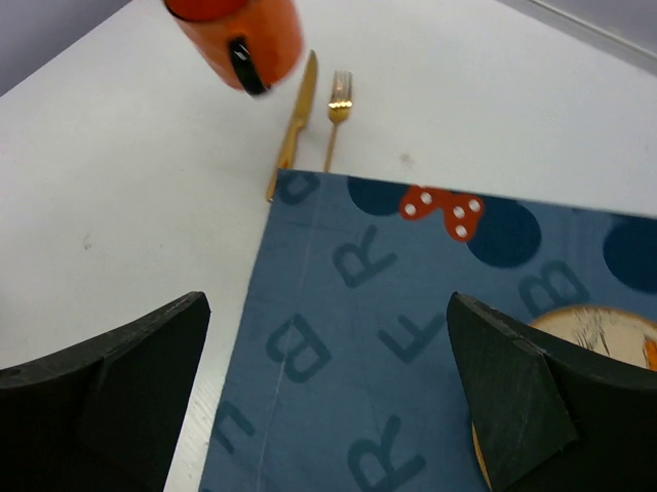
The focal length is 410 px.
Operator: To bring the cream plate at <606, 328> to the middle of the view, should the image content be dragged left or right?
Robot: left
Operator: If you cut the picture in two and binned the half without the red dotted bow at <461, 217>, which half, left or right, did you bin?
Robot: left
